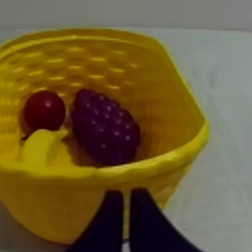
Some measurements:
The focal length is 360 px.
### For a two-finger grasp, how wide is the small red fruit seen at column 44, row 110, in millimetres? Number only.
48

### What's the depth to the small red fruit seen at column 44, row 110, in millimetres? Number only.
396

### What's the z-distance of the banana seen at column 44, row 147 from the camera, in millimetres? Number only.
370

